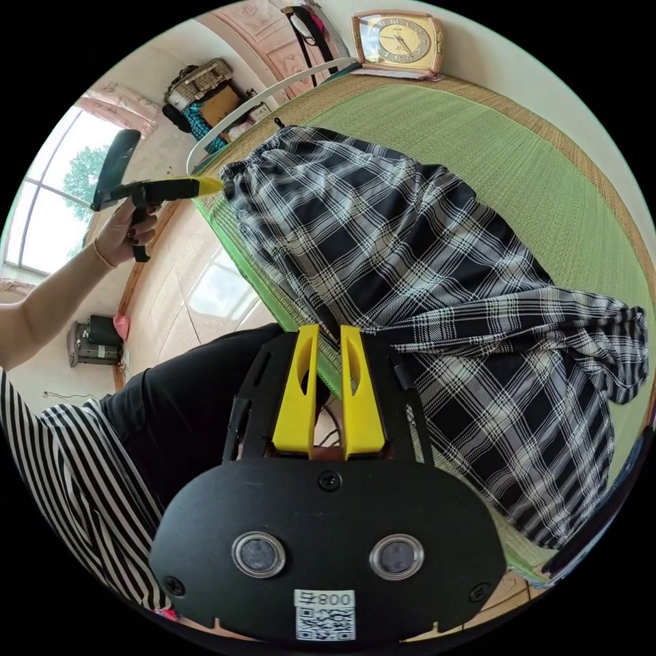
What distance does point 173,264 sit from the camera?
4.549 feet

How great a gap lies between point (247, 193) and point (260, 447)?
366mm

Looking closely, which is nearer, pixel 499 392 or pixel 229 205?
pixel 499 392

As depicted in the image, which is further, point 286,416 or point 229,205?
point 229,205

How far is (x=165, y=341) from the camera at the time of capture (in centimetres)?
128.6

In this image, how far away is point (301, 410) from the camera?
0.07 metres

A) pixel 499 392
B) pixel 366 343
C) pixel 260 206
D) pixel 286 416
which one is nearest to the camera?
pixel 286 416

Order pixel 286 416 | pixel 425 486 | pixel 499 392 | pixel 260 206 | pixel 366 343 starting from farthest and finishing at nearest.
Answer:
pixel 260 206
pixel 499 392
pixel 366 343
pixel 286 416
pixel 425 486

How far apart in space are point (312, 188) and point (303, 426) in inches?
11.58

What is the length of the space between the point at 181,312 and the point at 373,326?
1602 millimetres

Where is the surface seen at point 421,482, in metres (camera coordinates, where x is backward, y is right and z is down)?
(-0.043, 0.026, 0.043)

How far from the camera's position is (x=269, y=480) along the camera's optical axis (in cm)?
4.3

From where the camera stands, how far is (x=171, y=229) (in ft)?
5.07

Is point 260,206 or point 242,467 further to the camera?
point 260,206

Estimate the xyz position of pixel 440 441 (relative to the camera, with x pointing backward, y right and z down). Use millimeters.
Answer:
(-165, 113, 113)

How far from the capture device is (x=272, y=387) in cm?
7.8

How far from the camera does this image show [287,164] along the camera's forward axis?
250 mm

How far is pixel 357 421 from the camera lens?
2.64 inches

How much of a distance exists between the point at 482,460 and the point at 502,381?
0.09 m

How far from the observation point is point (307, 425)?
66 mm

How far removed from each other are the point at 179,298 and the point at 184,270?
0.25 meters

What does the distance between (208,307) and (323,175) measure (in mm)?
1186

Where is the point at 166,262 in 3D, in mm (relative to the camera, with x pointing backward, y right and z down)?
(-1468, -1720, -733)
